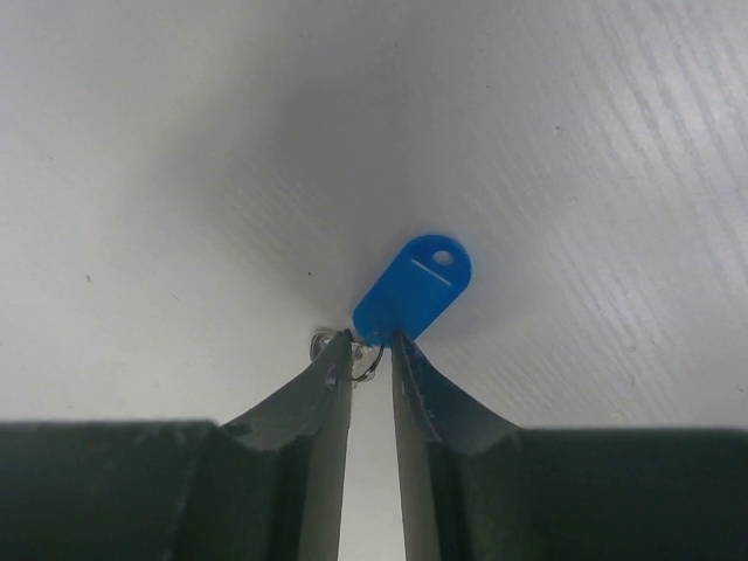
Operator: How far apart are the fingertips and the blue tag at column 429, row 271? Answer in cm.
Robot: 3.3cm
